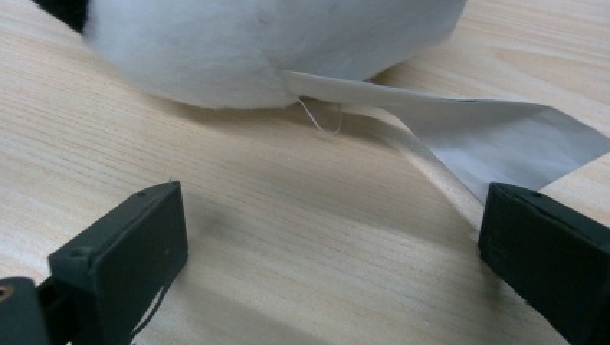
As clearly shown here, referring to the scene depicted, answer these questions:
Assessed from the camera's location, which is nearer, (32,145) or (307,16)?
(307,16)

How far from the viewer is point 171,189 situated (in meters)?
0.077

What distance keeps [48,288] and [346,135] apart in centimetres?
9.4

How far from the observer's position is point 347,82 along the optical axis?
0.080 metres

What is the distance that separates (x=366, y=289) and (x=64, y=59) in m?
0.156

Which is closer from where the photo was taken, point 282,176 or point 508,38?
point 282,176

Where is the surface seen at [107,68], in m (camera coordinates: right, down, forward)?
(-0.085, -0.045, 0.134)

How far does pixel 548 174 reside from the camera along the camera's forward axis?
93mm

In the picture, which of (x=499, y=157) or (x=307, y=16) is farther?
(x=499, y=157)

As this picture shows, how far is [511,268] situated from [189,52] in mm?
96

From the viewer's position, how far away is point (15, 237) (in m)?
0.099

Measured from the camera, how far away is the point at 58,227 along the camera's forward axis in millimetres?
101

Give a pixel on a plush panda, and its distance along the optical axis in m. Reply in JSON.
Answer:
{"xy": [274, 43], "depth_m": 0.079}

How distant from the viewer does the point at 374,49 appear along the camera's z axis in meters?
0.083

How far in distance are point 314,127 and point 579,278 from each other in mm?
86

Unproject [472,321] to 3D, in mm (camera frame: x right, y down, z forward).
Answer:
(48, 42, 89)

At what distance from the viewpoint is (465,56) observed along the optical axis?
0.449 ft

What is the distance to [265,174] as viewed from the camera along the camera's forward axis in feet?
0.360
